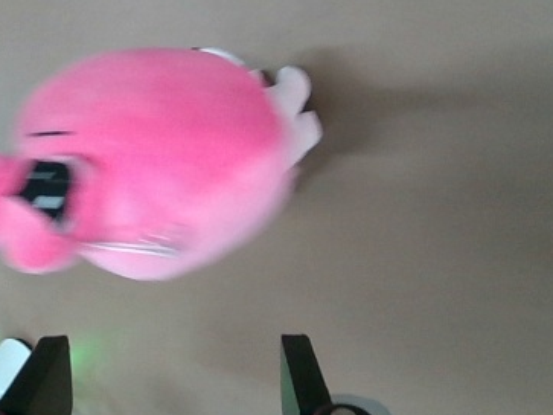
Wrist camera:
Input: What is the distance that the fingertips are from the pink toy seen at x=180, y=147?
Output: 16.1 centimeters.
